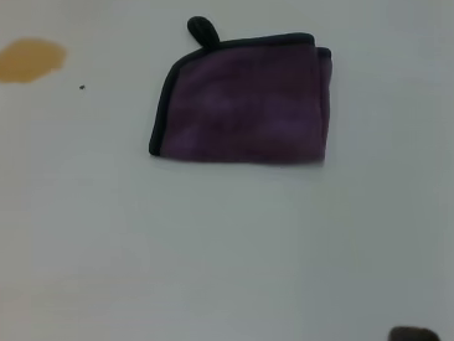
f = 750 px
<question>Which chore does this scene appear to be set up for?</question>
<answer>Wiping up a spill</answer>
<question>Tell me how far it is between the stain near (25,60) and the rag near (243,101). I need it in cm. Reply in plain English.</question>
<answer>Going straight from the stain near (25,60) to the rag near (243,101) covers 18.3 centimeters.</answer>
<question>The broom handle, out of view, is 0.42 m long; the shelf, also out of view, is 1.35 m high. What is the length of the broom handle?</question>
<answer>0.42 m</answer>
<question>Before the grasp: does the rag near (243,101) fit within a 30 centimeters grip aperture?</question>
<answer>yes</answer>
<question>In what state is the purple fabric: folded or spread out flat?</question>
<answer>Folded</answer>
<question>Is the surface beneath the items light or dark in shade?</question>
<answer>Light</answer>
